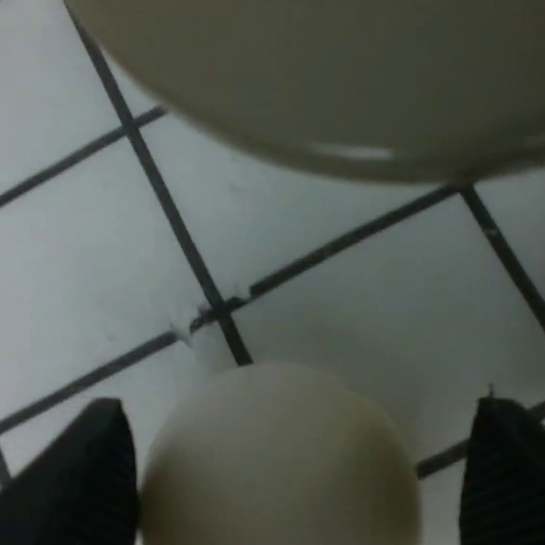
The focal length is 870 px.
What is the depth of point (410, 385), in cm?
14.3
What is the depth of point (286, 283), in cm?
15.1
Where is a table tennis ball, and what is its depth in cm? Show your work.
Pixel: (279, 494)
Edge pixels: (146, 473), (414, 473)
Span in pixels = 414 - 146 = 268 px
Actual span: about 3.6 cm
Distance = focal length * actual span / span in pixels = 870 * 3.6 / 268 = 11.7 cm
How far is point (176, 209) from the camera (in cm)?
15.9
